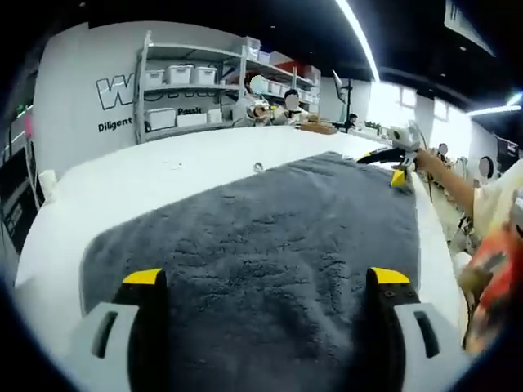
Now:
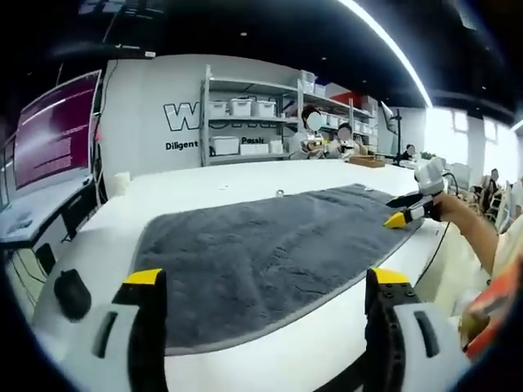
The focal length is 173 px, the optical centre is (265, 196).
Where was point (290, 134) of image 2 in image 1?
[230, 102]
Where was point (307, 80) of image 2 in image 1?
[252, 47]
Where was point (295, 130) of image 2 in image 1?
[235, 97]
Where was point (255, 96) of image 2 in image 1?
[193, 64]
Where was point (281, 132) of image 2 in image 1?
[220, 101]
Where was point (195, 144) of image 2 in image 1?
[129, 120]
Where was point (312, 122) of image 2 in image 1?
[255, 88]
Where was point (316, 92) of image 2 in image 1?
[260, 59]
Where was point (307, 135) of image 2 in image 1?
[254, 101]
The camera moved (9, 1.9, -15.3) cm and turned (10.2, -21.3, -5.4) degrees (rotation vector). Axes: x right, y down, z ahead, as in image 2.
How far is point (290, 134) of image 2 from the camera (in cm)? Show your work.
Same point in image 1: (230, 102)
Lens distortion: too large to triangulate
Estimated depth ≈ 321.2 cm
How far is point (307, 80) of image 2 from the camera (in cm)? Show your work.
Same point in image 1: (252, 47)
Lens distortion: too large to triangulate
Estimated depth ≈ 253.3 cm
